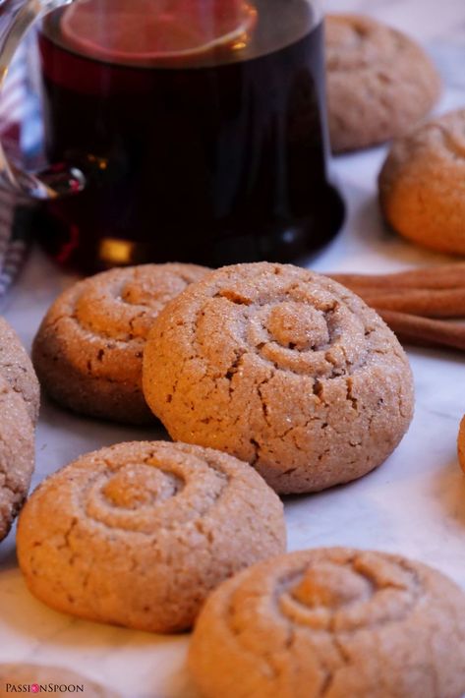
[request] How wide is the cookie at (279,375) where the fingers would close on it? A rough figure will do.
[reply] Probably around 0.06 m.
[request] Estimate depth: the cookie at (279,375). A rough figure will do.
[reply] About 0.36 m from the camera.
